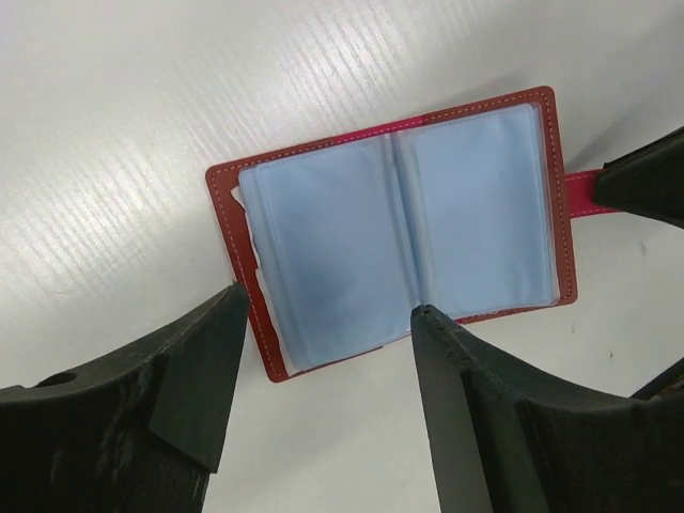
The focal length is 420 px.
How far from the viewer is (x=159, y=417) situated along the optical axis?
0.085m

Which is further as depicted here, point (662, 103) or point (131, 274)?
point (662, 103)

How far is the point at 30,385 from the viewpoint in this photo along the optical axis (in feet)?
0.586

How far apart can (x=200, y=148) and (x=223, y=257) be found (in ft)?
0.157

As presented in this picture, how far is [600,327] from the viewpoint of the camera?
0.246 meters

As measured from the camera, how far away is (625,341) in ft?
0.829

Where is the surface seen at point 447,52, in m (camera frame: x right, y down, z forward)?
(0.048, -0.097, 0.193)

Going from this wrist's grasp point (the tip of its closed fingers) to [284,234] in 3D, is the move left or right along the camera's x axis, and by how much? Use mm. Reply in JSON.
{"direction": "left", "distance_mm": 20}

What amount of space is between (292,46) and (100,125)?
0.278 feet

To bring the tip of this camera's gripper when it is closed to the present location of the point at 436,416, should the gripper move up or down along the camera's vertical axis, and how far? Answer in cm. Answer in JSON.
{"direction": "down", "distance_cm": 2.3}

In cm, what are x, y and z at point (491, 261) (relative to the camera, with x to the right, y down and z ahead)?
(7.3, 0.0, 20.8)

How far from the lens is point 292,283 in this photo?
0.187m

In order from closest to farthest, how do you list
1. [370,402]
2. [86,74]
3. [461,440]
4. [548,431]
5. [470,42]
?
[548,431] < [461,440] < [86,74] < [470,42] < [370,402]

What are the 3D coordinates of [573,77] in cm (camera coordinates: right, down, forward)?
(11.6, -9.3, 21.0)

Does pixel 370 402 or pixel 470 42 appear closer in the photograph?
pixel 470 42

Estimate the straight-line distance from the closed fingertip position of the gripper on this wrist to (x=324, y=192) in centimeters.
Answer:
6.2

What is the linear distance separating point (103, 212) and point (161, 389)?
11.7cm

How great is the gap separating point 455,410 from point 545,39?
0.194m

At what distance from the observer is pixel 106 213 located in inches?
6.80

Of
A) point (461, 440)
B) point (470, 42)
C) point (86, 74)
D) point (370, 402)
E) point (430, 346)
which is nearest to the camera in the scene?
point (461, 440)

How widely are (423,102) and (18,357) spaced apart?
0.210 meters

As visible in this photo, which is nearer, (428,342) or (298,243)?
(428,342)

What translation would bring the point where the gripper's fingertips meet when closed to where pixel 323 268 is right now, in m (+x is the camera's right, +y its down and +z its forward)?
(-0.003, -0.016, 0.040)

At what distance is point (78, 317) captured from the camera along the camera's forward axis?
0.178 m

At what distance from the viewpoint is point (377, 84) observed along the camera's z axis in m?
0.188

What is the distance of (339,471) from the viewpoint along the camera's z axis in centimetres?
22.3

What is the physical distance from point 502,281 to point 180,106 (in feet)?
0.559
